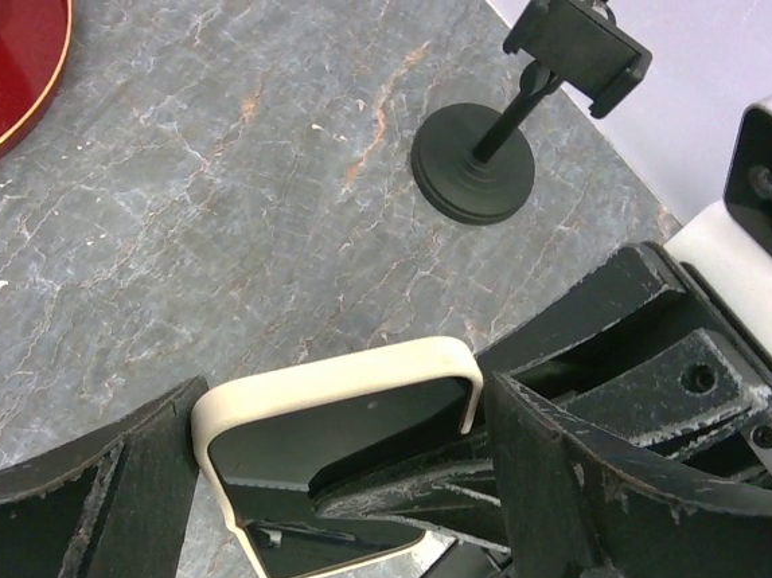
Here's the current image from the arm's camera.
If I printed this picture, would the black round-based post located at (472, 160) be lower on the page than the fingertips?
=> No
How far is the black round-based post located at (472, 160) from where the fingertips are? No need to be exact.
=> 0.35 m
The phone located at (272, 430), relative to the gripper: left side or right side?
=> Left
